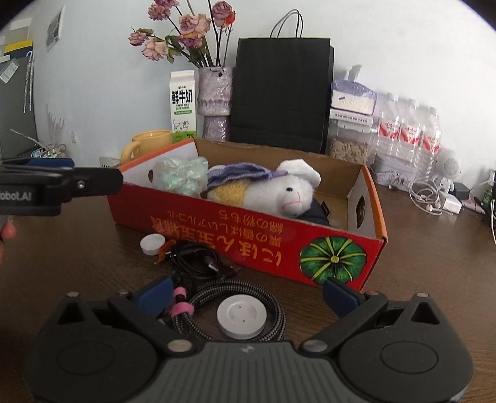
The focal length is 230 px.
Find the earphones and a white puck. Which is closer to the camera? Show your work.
Earphones: at (428, 198), depth ≈ 40.9 cm
White puck: at (241, 315), depth ≈ 17.5 cm
Depths: 17.5 < 40.9
Closer to the camera: white puck
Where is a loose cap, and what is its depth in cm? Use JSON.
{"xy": [152, 244], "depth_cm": 24.3}
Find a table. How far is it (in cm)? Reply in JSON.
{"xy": [434, 263], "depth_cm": 24.0}
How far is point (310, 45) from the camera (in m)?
0.403
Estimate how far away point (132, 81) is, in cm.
78.3
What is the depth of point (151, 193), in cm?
22.5
